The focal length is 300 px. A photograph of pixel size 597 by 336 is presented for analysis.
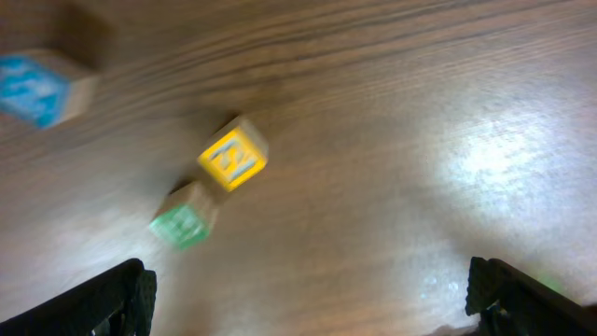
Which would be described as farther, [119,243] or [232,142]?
[119,243]

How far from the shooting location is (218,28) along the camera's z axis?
18.1 cm

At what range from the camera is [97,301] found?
68 mm

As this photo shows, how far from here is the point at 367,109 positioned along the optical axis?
209mm

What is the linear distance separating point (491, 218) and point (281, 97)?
8.19 inches

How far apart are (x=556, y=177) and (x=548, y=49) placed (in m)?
0.108

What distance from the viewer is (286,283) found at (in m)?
0.279

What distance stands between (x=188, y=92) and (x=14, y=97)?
9.1 cm

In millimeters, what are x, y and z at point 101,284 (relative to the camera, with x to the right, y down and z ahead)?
(-47, 28, 72)

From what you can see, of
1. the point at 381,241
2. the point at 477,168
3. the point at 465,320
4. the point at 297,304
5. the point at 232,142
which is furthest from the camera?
the point at 465,320

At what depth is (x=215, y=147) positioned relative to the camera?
0.599 ft

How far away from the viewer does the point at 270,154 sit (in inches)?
8.66

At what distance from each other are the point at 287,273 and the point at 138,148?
163 millimetres

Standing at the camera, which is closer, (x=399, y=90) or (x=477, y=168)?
(x=399, y=90)

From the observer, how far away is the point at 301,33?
7.28 inches

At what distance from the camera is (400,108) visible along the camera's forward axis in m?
0.210

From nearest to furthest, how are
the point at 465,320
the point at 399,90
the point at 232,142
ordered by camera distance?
the point at 232,142 → the point at 399,90 → the point at 465,320

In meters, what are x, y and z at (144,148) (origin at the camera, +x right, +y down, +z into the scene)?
(-0.107, -0.013, 0.213)

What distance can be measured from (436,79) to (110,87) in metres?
0.213

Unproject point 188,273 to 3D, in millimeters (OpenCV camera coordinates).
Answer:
(-95, 94, 267)

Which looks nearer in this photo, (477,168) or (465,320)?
(477,168)

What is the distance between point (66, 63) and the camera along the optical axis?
0.182 meters

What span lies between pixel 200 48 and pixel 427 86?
15.0cm
